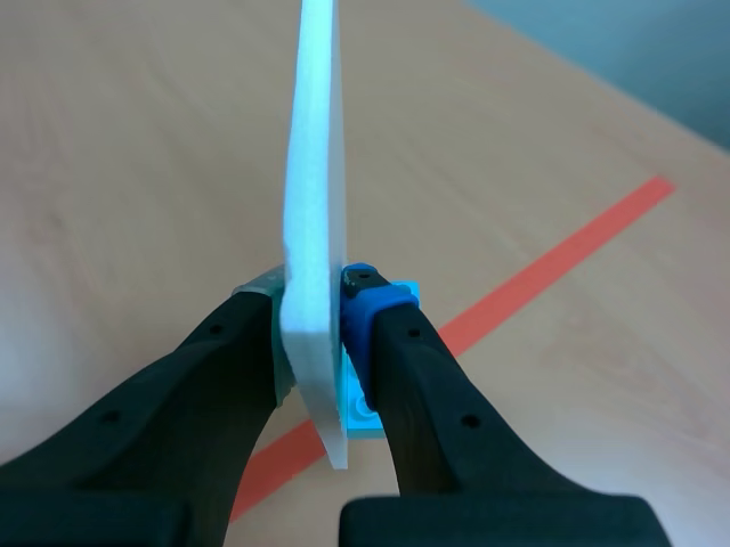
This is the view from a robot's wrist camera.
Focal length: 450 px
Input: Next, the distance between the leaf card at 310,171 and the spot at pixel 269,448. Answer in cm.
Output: Approximately 17.7 cm.
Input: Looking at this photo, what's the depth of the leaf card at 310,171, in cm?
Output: Approximately 8.8 cm.
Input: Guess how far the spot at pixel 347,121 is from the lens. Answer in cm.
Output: Approximately 38.7 cm.
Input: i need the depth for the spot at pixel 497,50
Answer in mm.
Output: Approximately 493 mm.
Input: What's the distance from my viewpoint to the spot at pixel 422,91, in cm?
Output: Approximately 42.8 cm.
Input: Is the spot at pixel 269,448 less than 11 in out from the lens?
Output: Yes.
